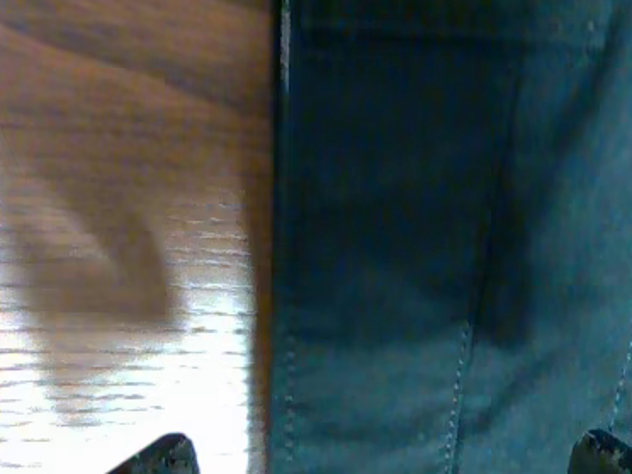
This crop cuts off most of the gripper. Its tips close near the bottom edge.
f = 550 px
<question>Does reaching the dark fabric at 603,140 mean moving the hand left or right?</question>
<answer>right</answer>
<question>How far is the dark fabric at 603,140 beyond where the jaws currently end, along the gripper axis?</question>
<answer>6.6 cm</answer>
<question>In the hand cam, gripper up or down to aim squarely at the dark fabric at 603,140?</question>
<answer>up</answer>
